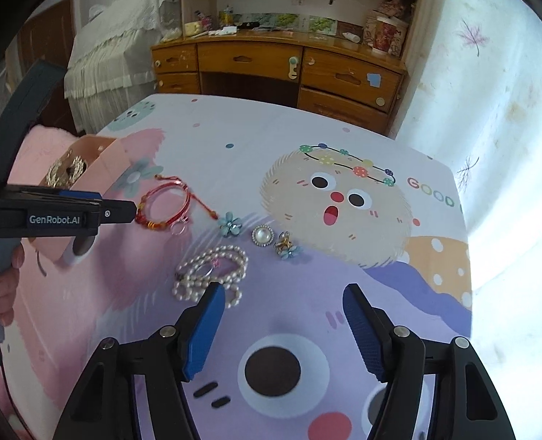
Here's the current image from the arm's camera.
What is the depth value of pixel (265, 364)? Give it in cm. A rough figure will do. Don't use digits.
Answer: Fourteen centimetres
If I'm looking through this camera, how far away is pixel (428, 166)? Give it in cm. A rough figure will do. Don't use digits.
Answer: Twenty-eight centimetres
I need to know which of pixel (298, 258) and pixel (237, 165) is farther from the camera.
Answer: Pixel (237, 165)
